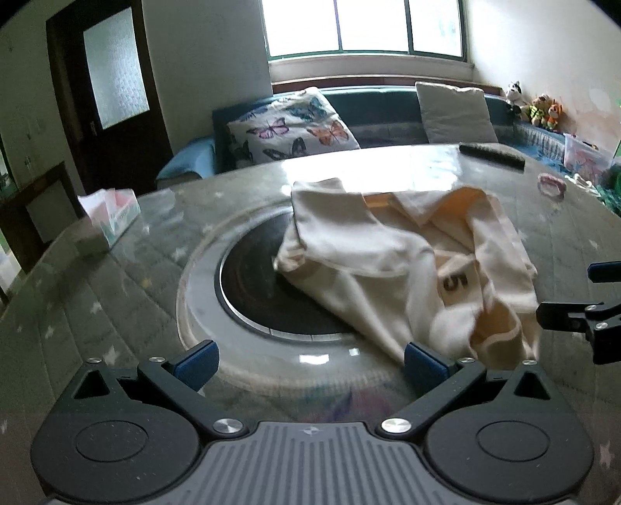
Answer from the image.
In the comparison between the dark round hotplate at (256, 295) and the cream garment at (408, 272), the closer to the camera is the cream garment.
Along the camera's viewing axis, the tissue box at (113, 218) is 37.8 cm out.
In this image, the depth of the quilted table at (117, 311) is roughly 26.7 cm.
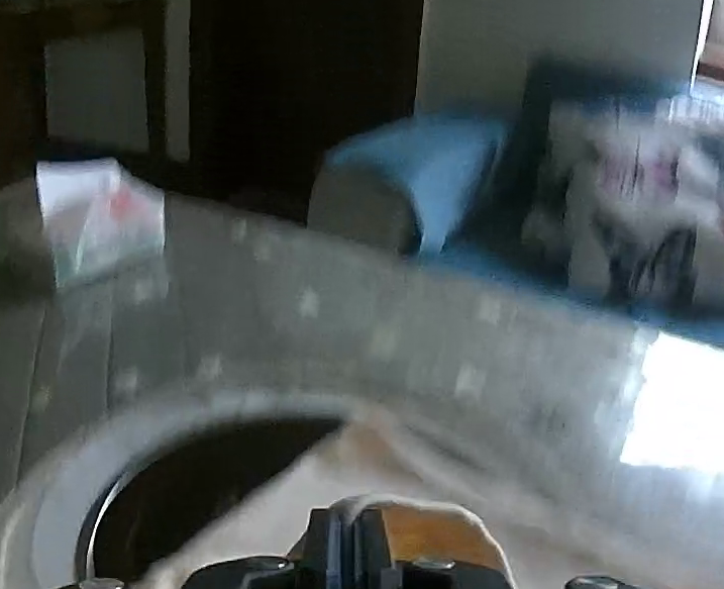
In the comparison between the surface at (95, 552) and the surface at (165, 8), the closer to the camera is the surface at (95, 552).
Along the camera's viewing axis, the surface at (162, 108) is 257.5 cm out.
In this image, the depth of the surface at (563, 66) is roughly 182.7 cm.
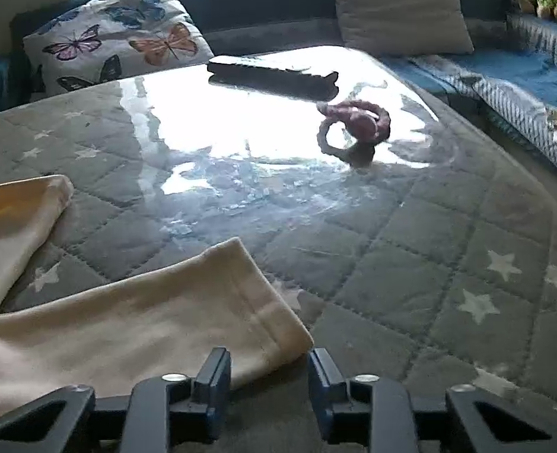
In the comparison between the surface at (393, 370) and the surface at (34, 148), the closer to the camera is the surface at (393, 370).
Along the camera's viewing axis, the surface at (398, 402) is 7.9 cm out.
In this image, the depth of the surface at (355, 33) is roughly 167.3 cm.
